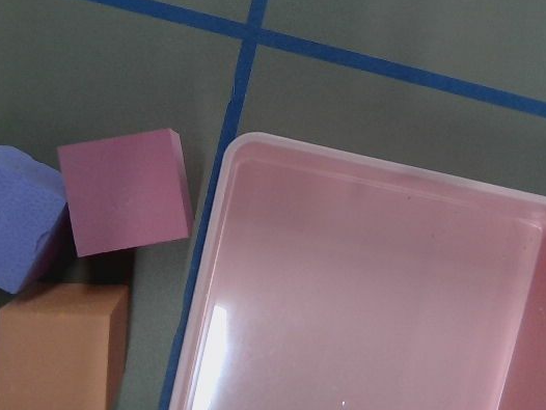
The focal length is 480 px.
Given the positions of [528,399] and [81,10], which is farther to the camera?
[528,399]

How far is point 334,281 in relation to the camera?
1.068 feet

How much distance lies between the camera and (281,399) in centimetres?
33.0

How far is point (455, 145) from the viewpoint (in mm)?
327

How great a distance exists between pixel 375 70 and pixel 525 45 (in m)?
0.105

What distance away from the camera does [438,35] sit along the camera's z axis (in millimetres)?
318

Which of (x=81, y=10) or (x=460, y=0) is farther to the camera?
(x=460, y=0)

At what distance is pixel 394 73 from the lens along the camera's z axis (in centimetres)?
31.6

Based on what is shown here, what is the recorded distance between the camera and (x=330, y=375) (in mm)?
332

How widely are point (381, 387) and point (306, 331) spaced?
0.067 meters

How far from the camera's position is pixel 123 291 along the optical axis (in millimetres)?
295

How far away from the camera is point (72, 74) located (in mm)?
291

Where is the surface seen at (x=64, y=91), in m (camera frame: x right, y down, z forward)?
(-0.130, -0.071, 0.292)

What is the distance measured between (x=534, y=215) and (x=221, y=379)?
0.777 ft

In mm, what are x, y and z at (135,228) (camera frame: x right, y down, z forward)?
(-71, 12, 245)

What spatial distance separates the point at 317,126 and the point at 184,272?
0.129 metres

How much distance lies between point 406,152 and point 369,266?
0.265 feet

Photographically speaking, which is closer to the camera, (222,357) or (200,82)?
(200,82)

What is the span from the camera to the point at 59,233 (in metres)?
0.263

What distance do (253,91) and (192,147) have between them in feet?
0.175

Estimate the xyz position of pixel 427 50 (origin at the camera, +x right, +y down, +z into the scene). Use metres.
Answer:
(0.102, -0.102, 0.318)
